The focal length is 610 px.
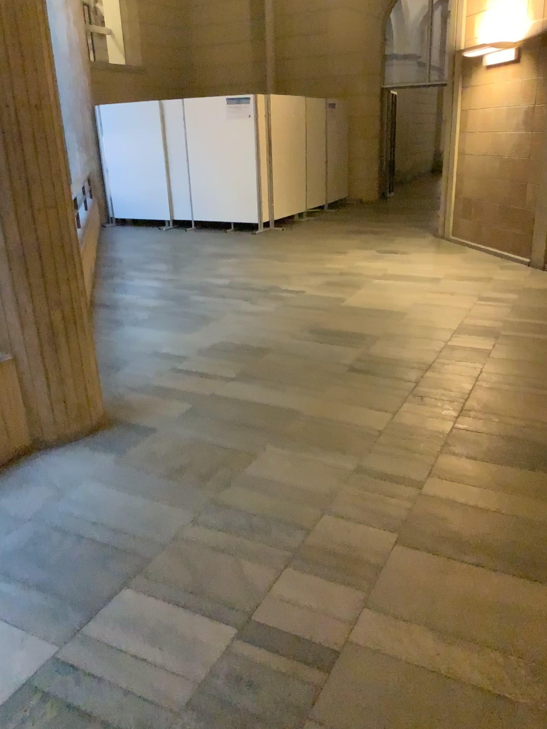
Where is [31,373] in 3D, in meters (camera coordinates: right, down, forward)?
(-1.14, 0.08, 2.87)

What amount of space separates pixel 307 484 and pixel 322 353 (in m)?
1.62

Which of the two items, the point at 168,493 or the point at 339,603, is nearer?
the point at 339,603

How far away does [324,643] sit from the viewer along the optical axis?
178cm

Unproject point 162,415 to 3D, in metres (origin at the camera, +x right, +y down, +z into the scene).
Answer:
(-0.59, 0.32, 3.26)

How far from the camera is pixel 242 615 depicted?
190 centimetres

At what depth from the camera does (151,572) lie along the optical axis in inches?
82.6

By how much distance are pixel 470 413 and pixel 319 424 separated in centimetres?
80

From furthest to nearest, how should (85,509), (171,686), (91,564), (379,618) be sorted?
1. (85,509)
2. (91,564)
3. (379,618)
4. (171,686)

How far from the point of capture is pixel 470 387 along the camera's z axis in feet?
11.5

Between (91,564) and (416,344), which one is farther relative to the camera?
(416,344)

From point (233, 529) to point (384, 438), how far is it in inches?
38.9

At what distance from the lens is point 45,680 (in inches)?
66.5

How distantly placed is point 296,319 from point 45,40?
2731 mm

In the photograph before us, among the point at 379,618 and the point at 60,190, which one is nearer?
the point at 379,618

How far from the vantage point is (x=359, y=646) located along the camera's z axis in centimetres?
177

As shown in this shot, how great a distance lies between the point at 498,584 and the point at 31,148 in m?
2.49

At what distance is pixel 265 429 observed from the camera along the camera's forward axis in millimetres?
3078

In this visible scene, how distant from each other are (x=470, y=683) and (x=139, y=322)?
3.72 metres

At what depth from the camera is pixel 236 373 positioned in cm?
381

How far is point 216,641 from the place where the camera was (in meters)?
1.80

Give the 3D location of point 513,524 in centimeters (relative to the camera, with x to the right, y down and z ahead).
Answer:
(91, 63, 229)

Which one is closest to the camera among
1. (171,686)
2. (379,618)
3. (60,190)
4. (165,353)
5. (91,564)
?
(171,686)
